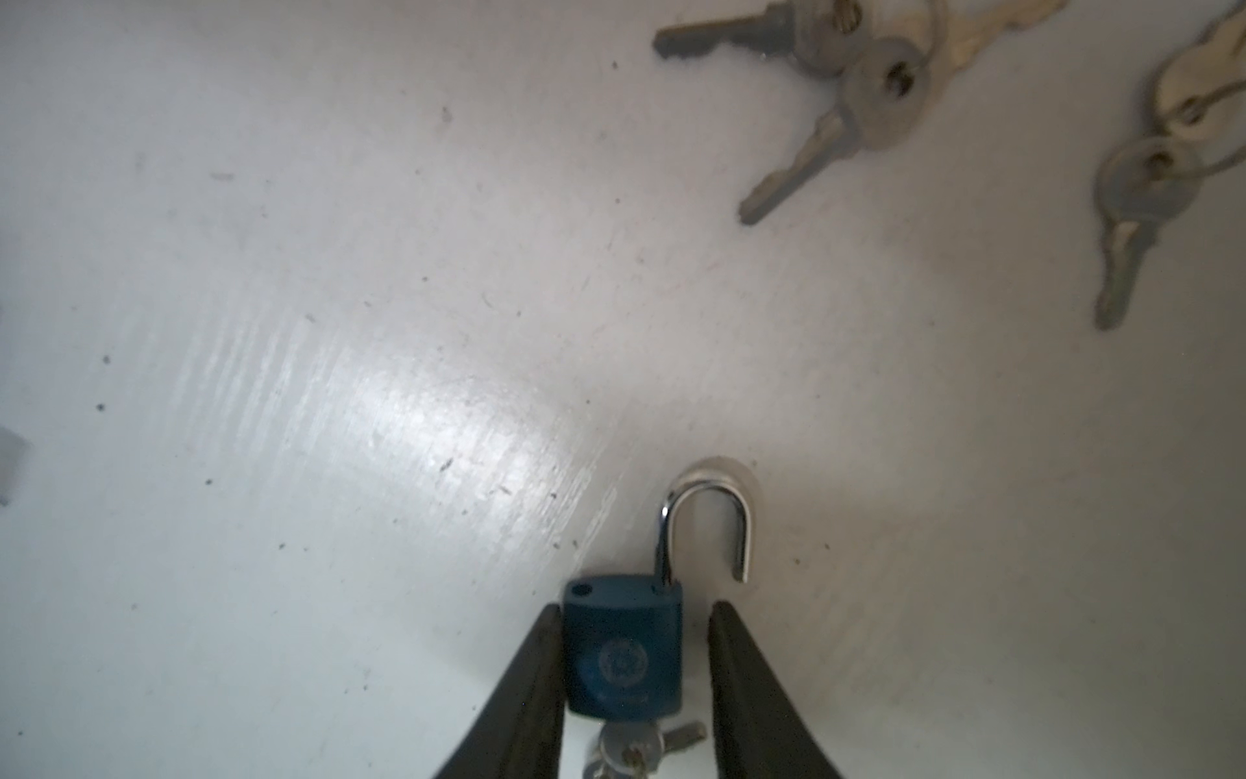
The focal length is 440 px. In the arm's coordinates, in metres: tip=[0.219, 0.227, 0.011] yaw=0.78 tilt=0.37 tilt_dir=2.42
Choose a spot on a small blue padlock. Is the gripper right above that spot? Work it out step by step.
Small blue padlock: at (623, 651)
Spot straight below the gripper: (633, 628)
Gap right in the image ≈ -0.001 m
Gap up in the image ≈ -0.001 m
Image right, in the arm's axes = (cos(yaw), sin(yaw)) = (cos(0.78), sin(0.78)) = (0.711, 0.703)
Image up, in the arm's axes = (-sin(yaw), cos(yaw)) = (-0.703, 0.711)
Move = gap right · image right + gap up · image up = -0.001 · (0.711, 0.703) + (-0.001) · (-0.703, 0.711) = (0.000, -0.001) m
Goal = tip + move = (0.219, 0.227) + (0.000, -0.001) = (0.219, 0.226) m
Distance to move = √(0.000² + (-0.001)²) = 0.001 m
Lined up (within 0.02 m)? 0.001 < 0.02, so yes
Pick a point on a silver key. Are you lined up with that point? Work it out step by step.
Silver key: at (630, 745)
Spot straight below the gripper: (633, 628)
Gap right in the image ≈ -0.001 m
Gap up in the image ≈ -0.028 m
Image right, in the arm's axes = (cos(yaw), sin(yaw)) = (cos(0.78), sin(0.78)) = (0.711, 0.703)
Image up, in the arm's axes = (-sin(yaw), cos(yaw)) = (-0.703, 0.711)
Move = gap right · image right + gap up · image up = -0.001 · (0.711, 0.703) + (-0.028) · (-0.703, 0.711) = (0.019, -0.021) m
Goal = tip + move = (0.219, 0.227) + (0.019, -0.021) = (0.238, 0.206) m
Distance to move = √(0.019² + (-0.021)²) = 0.028 m
Lined up (within 0.02 m)? 0.028 ≥ 0.02, so no
